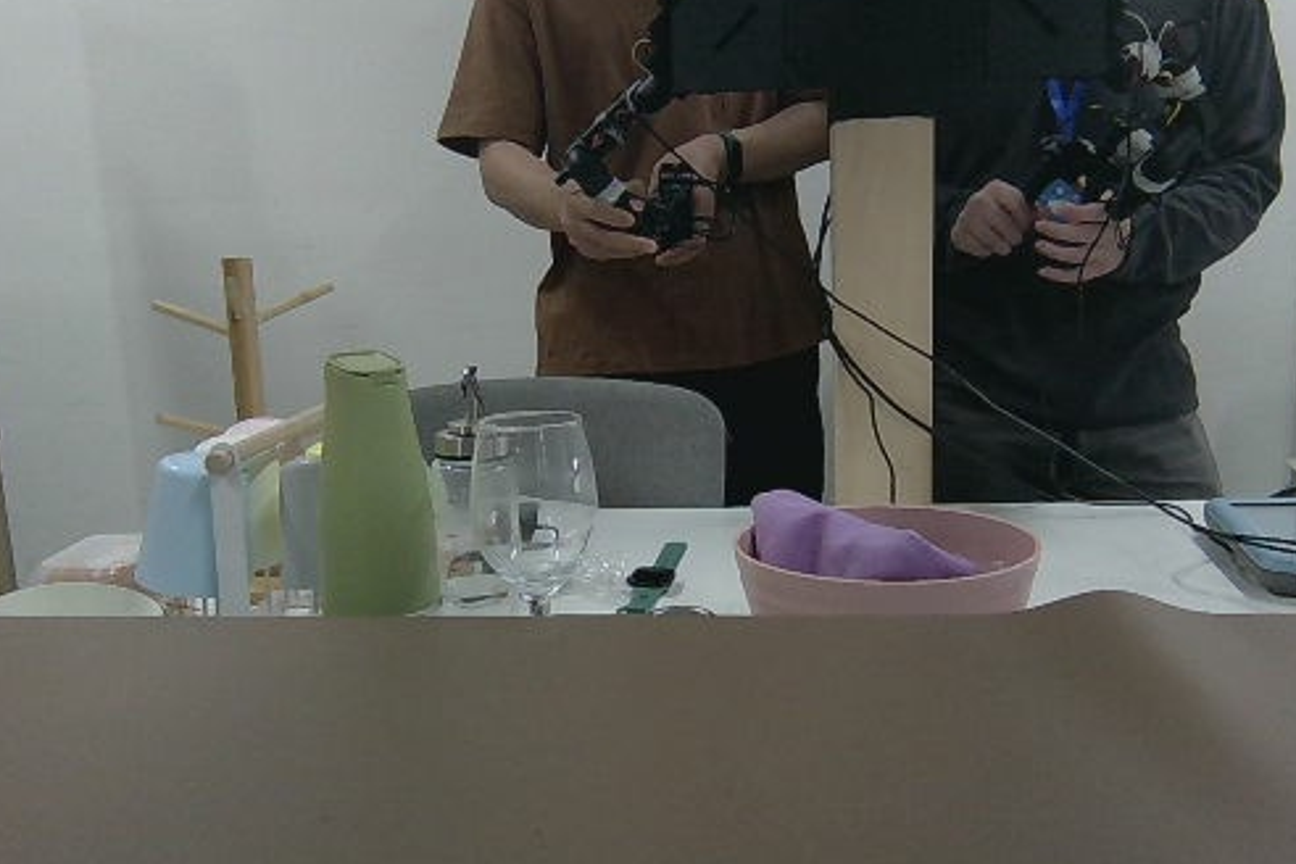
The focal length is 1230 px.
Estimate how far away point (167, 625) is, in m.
0.652
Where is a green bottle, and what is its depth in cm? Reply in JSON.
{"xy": [375, 486], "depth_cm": 69.7}
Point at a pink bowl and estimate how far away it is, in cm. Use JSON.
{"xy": [997, 586], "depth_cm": 71.8}
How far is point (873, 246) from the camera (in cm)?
117.8
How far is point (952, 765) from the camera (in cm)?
45.8
